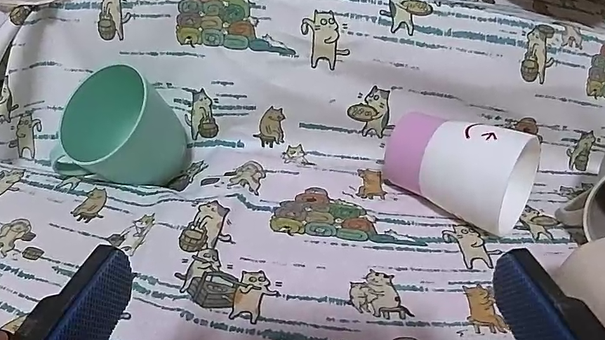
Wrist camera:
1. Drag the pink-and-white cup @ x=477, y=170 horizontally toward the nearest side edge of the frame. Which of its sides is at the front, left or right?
right
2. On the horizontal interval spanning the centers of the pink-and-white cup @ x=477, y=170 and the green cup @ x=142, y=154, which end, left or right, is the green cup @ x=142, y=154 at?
left
